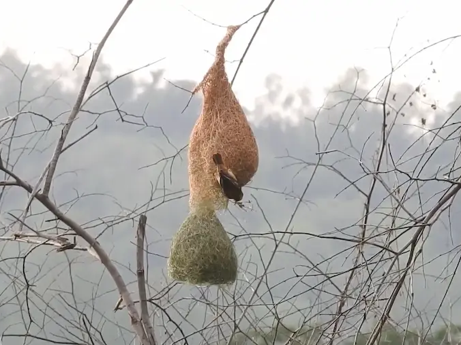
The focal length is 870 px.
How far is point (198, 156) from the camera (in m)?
2.245
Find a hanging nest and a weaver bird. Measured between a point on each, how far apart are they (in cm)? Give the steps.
Hanging nest: pixel (219, 136), depth ≈ 219.4 cm
Weaver bird: pixel (227, 179), depth ≈ 215.8 cm
Offset in the image plane ≈ 11.2 cm
Depth offset = 219.4 − 215.8 = 3.6 cm
Distance = √(offset in the image plane² + depth offset²) = √(11.2² + 3.6²) = 11.8 cm
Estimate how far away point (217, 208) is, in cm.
227.4
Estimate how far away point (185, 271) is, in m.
2.236
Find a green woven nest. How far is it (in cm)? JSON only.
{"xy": [202, 252], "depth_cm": 221.8}
